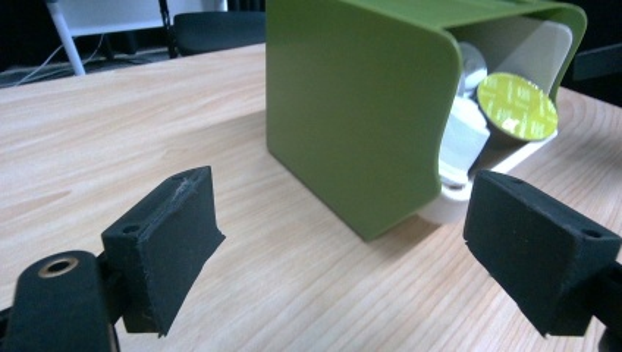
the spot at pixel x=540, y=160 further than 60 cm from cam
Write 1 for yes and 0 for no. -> 0
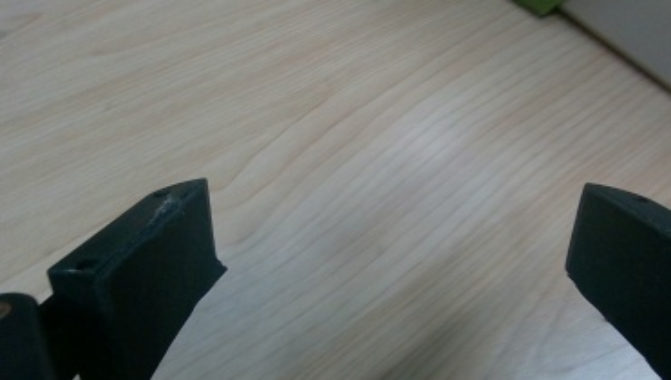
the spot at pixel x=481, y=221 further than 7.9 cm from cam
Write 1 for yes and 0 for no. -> 1
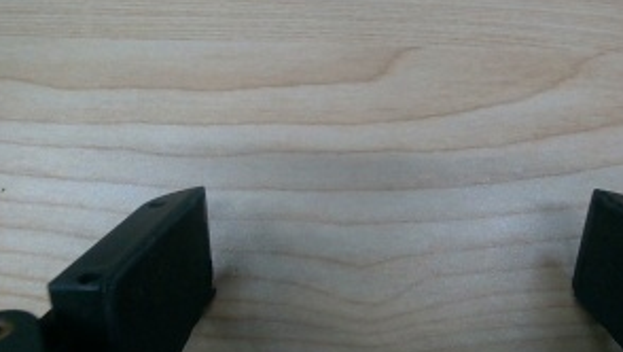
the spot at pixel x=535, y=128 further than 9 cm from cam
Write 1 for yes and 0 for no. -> 1
